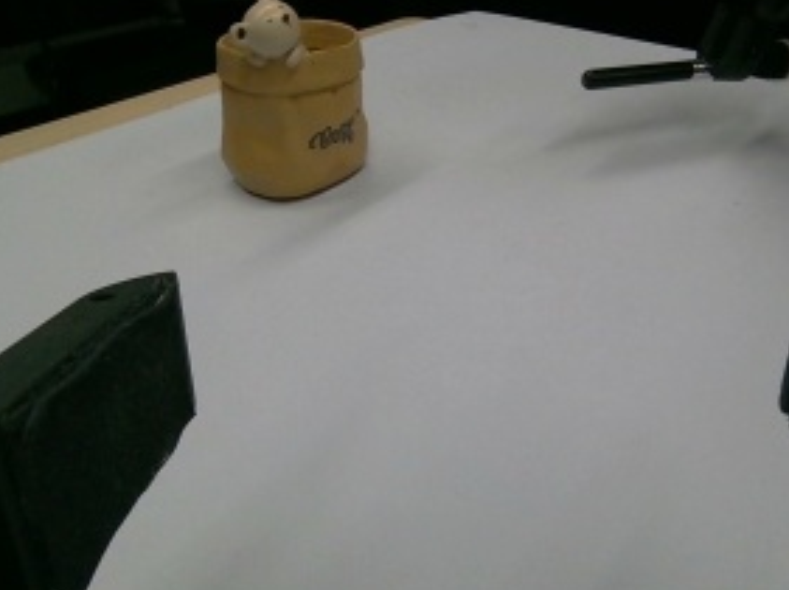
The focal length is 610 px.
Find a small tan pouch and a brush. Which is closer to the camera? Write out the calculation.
Small tan pouch: at (290, 110), depth ≈ 30.9 cm
Brush: at (644, 74), depth ≈ 37.2 cm
Comparison: 30.9 < 37.2
Answer: small tan pouch
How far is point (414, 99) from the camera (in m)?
0.47
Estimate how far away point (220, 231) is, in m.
0.31
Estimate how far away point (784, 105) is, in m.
0.47
